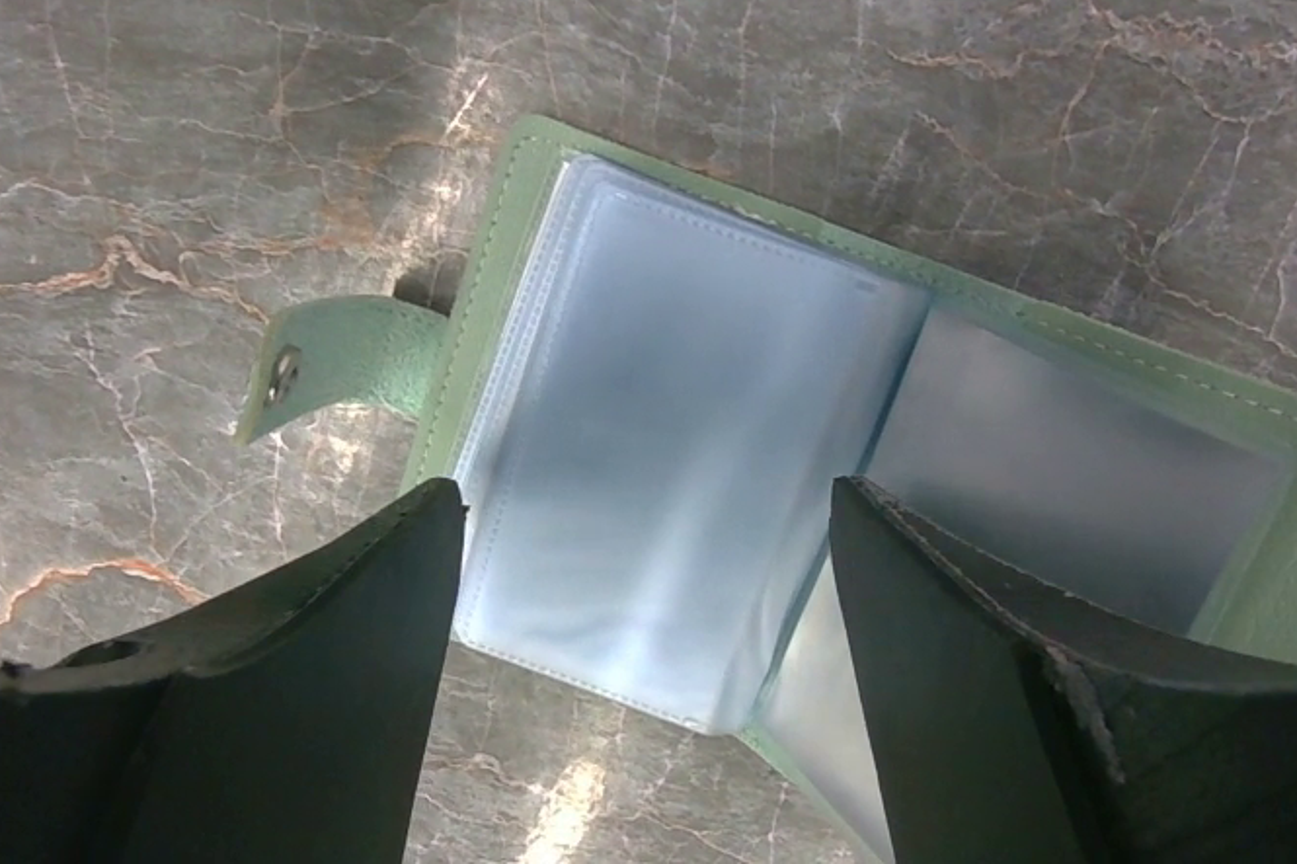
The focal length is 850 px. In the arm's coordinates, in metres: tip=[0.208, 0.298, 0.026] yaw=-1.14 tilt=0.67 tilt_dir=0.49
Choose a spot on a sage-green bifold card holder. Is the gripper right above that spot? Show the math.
Sage-green bifold card holder: at (701, 355)
Spot straight below the gripper: (648, 482)
Error right in the picture ~ 0.010 m
Error up in the picture ~ 0.024 m
Picture right, in the arm's axes = (cos(yaw), sin(yaw)) = (cos(-1.14), sin(-1.14)) = (0.418, -0.909)
Picture up, in the arm's axes = (-sin(yaw), cos(yaw)) = (0.909, 0.418)
Move = error right * picture right + error up * picture up = 0.010 * (0.418, -0.909) + 0.024 * (0.909, 0.418) = (0.026, 0.001) m
Goal = tip + move = (0.208, 0.298) + (0.026, 0.001) = (0.234, 0.299) m
Length of the move = sqrt(0.026**2 + 0.001**2) = 0.026 m
Lined up (within 0.02 m)? 0.026 >= 0.02, so no
